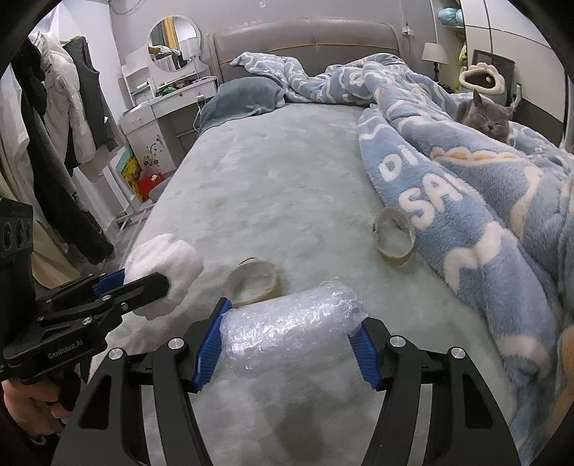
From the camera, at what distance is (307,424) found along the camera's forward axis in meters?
0.111

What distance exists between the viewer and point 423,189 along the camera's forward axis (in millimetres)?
192

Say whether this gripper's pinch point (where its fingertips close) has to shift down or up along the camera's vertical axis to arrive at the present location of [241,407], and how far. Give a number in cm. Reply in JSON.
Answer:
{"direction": "down", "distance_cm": 8.4}

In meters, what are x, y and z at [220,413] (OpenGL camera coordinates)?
(-0.049, -0.128, -0.122)

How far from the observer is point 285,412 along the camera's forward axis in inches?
4.71

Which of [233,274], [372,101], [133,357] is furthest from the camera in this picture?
[372,101]

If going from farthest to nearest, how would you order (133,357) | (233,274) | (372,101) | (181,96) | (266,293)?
(181,96) → (372,101) → (233,274) → (266,293) → (133,357)

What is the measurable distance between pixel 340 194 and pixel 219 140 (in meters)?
0.469

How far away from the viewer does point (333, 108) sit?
2.248 ft

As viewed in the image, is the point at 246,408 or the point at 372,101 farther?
the point at 372,101

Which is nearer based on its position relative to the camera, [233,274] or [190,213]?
[233,274]

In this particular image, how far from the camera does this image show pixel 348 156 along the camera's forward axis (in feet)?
1.203

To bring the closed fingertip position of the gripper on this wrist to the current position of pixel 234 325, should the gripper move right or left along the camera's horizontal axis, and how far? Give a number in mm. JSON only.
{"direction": "left", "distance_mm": 24}

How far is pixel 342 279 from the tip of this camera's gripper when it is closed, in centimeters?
8.1

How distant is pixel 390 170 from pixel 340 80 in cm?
63.8

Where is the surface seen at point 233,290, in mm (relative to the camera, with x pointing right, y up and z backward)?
(-50, -46, -201)

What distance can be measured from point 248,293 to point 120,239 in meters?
1.340

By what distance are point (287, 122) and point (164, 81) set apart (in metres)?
1.447

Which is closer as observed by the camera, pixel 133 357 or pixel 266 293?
pixel 133 357

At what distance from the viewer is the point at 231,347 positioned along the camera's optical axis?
81 mm

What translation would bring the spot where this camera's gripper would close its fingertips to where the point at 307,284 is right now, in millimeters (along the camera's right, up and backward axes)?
(18, -2, -66)

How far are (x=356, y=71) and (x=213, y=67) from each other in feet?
3.656

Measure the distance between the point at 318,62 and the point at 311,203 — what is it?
5.060ft

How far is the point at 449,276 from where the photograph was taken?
0.522 feet

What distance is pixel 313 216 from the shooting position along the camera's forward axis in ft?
0.860

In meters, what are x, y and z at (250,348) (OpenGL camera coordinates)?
(-0.014, -0.042, -0.080)

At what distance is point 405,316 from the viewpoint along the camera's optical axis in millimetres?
155
